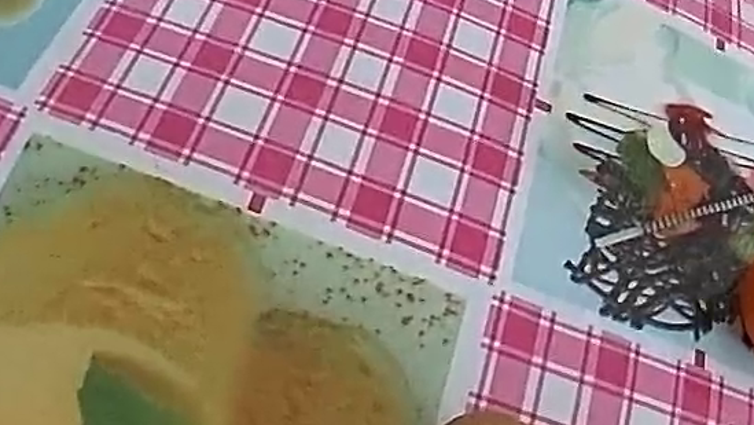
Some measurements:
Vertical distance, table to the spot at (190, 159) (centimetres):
0.0
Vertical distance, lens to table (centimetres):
17.6
